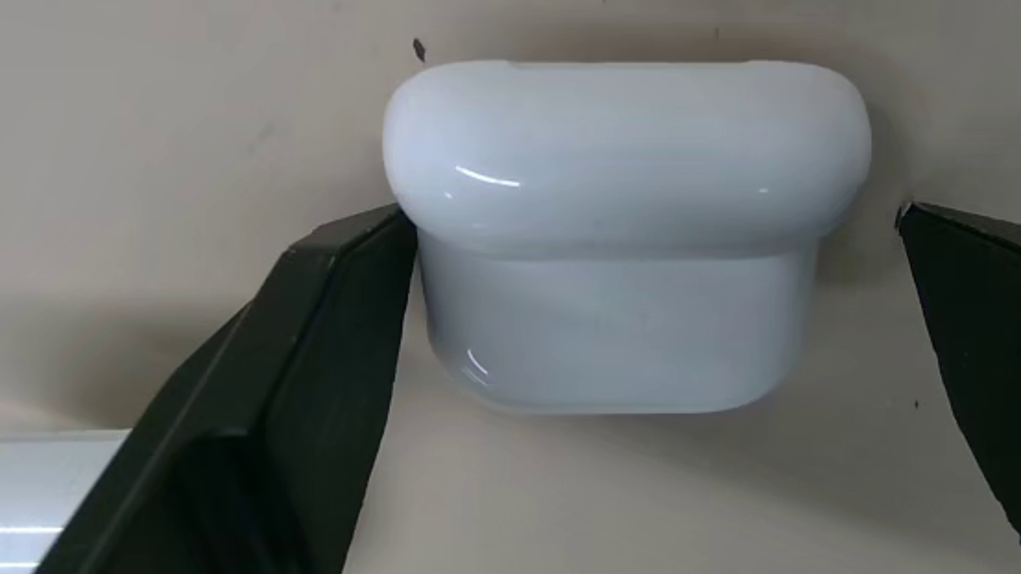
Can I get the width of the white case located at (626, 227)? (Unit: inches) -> 1.8
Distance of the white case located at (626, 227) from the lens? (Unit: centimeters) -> 7.5
